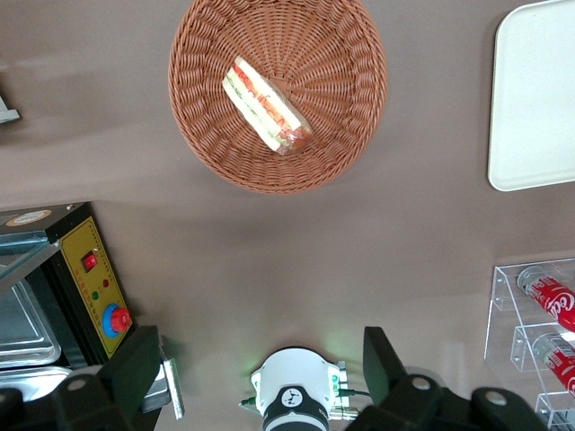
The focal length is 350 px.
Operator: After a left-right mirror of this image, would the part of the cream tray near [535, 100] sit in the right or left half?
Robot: Left
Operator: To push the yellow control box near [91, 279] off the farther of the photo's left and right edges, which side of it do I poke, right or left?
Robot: Left
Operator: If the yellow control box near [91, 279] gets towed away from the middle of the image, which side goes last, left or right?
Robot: Right
